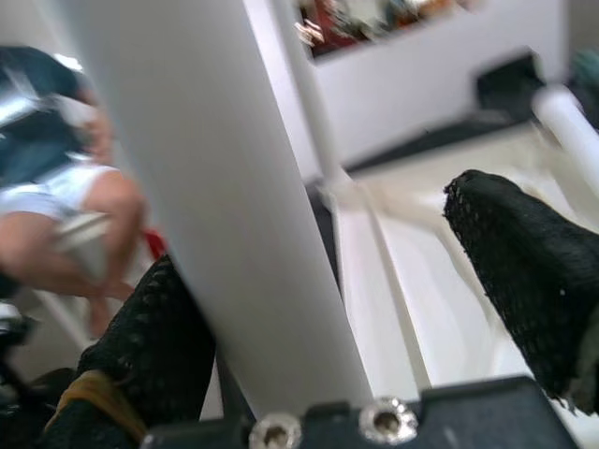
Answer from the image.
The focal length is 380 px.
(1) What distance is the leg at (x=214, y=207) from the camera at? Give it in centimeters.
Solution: Approx. 6.5 centimeters
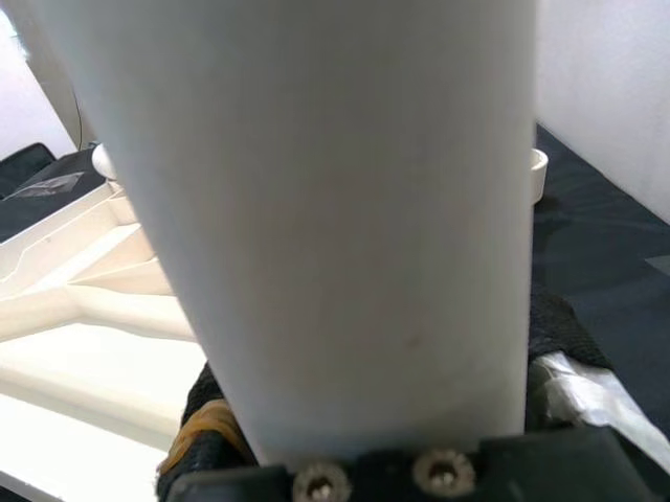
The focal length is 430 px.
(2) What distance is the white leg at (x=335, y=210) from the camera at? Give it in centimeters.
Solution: Approx. 4.8 centimeters
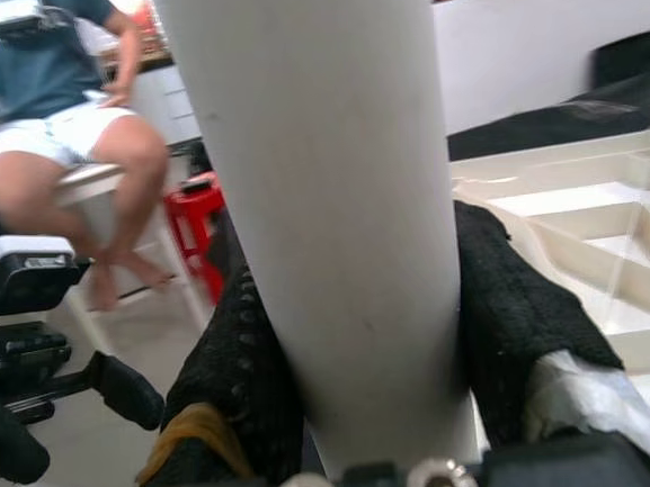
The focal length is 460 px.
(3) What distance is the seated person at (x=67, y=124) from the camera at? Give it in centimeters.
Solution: Approx. 110.6 centimeters
